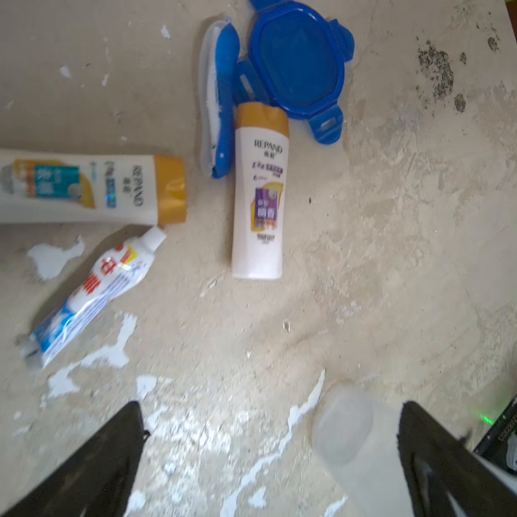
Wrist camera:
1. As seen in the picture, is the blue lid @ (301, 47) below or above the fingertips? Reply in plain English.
The blue lid @ (301, 47) appears above the fingertips in the picture.
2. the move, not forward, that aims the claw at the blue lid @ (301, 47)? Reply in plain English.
25 mm to the right and 124 mm up, then it's aligned.
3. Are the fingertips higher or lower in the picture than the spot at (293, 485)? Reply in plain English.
The fingertips are higher in the picture.
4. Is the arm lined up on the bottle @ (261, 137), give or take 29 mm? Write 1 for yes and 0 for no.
0
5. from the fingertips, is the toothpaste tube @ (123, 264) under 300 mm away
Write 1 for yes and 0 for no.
1
